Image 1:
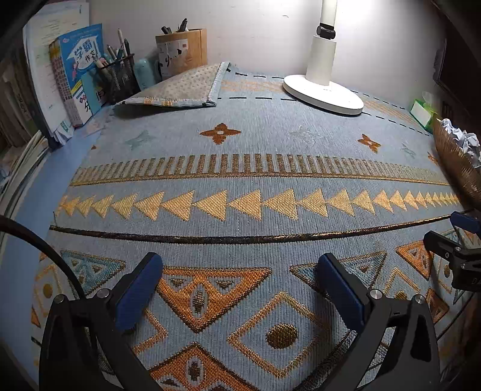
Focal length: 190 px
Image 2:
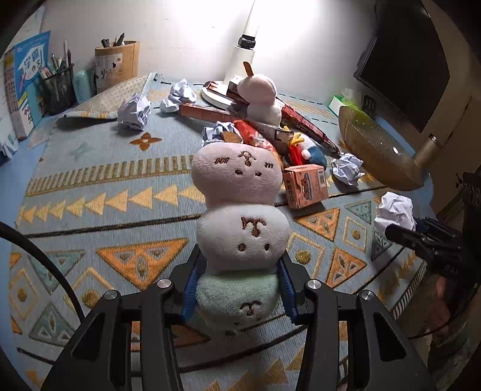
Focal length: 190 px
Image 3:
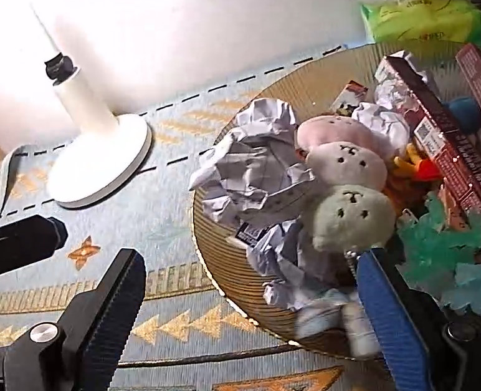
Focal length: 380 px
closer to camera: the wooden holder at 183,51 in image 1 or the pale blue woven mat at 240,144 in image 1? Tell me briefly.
I'd say the pale blue woven mat.
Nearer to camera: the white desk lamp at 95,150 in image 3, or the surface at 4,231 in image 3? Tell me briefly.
The surface at 4,231 in image 3 is closer.
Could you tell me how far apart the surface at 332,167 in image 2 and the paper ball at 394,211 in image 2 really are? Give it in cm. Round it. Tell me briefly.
Roughly 13 centimeters in a straight line.
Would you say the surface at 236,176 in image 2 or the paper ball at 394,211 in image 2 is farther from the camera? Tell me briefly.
Farther: the paper ball at 394,211 in image 2
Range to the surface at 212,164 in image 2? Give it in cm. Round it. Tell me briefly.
9 centimeters, roughly.
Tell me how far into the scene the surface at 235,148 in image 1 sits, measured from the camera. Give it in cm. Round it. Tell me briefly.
I'd say 18 centimeters.
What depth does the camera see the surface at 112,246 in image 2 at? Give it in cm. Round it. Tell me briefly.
Around 13 centimeters.
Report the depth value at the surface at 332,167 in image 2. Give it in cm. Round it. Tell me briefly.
The surface at 332,167 in image 2 sits about 27 centimeters away.
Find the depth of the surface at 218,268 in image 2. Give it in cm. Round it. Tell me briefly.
Close to 9 centimeters.
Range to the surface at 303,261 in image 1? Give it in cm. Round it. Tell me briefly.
Approximately 11 centimeters.
